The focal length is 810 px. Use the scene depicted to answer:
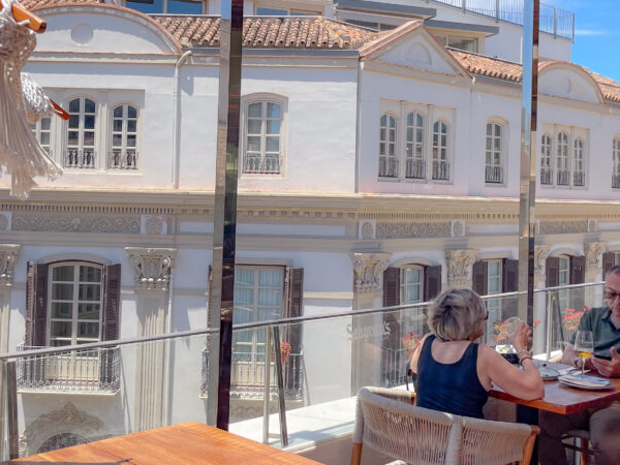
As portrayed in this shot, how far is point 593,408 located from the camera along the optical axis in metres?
4.11

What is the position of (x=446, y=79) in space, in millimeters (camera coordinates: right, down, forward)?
(3547, -3984, 21038)

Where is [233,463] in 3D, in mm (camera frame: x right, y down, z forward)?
(-258, 769, 2760)

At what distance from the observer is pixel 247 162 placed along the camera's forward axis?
1921 cm

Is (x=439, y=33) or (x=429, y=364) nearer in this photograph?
(x=429, y=364)

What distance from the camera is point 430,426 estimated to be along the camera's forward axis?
3.26m

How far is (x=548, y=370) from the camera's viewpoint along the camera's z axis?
13.8 feet

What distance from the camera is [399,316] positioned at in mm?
4727

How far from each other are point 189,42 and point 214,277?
53.1 ft

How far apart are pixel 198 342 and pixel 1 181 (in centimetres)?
1640

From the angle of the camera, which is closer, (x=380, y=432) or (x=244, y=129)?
(x=380, y=432)

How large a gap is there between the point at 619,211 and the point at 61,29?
59.9ft

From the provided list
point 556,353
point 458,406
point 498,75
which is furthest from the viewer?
point 498,75

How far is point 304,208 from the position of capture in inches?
734

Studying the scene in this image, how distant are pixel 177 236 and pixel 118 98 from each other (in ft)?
11.7

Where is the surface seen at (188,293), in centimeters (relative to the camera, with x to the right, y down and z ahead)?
(-278, 140, 1864)

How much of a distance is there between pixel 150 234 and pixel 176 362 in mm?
15173

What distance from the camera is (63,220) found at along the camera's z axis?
18.7m

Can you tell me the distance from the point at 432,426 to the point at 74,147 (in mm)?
17031

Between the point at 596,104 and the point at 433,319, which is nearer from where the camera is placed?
the point at 433,319

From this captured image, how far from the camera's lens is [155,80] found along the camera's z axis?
737 inches

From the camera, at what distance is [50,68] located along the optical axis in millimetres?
18669

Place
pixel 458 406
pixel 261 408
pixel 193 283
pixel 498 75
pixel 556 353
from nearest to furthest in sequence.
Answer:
pixel 458 406 < pixel 261 408 < pixel 556 353 < pixel 193 283 < pixel 498 75
